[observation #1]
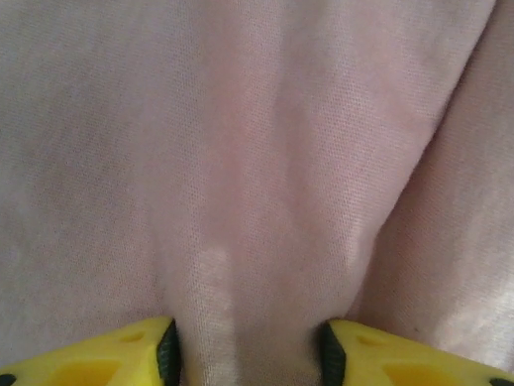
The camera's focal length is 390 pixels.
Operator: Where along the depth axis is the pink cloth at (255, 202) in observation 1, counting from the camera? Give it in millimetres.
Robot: 89 mm
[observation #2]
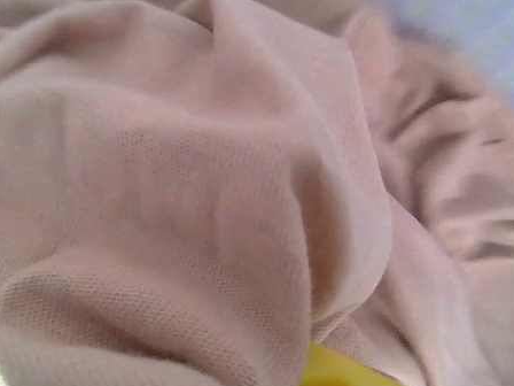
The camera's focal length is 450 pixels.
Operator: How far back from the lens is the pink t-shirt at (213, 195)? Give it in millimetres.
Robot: 71 mm
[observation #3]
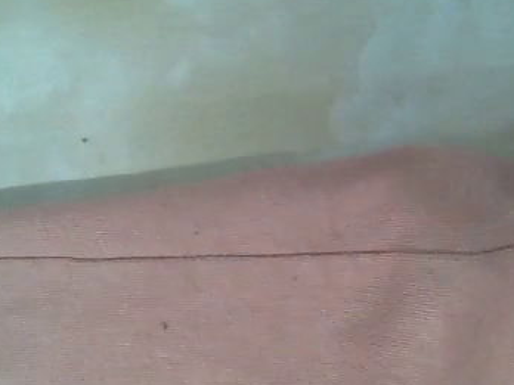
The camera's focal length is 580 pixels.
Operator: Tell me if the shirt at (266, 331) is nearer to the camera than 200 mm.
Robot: yep
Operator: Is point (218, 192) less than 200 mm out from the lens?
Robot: yep
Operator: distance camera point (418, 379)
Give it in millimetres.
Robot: 145 mm
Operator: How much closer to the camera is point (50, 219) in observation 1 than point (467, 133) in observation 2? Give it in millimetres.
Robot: 106 mm
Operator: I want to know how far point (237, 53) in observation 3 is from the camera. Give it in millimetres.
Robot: 149 mm
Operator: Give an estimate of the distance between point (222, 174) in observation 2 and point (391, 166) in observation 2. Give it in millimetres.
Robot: 142 mm
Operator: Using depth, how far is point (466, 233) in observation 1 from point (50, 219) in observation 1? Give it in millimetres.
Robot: 98 mm
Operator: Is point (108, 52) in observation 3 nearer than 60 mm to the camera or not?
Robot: nope
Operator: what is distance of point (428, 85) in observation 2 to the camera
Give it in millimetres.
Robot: 203 mm
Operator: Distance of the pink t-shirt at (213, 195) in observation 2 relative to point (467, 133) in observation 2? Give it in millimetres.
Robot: 166 mm
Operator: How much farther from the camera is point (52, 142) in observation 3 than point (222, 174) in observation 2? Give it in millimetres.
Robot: 89 mm
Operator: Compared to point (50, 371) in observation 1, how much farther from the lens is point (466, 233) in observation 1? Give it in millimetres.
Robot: 22 mm
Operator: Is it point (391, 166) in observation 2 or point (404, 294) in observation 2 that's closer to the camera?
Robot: point (404, 294) in observation 2
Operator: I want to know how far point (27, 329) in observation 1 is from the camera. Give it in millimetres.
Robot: 95 mm
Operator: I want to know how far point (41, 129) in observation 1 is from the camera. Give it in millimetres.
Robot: 95 mm
